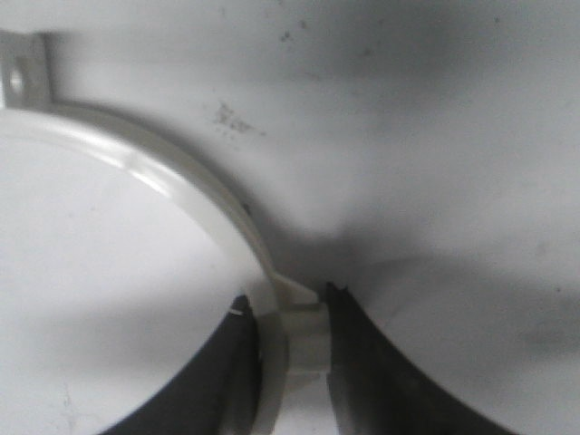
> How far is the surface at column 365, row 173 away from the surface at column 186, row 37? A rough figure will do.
2 in
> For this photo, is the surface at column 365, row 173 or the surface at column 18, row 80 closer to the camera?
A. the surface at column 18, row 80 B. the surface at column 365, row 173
A
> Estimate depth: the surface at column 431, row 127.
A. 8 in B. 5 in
B
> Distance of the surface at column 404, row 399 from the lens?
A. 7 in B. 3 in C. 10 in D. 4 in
B
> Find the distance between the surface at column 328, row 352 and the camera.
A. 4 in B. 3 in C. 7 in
A
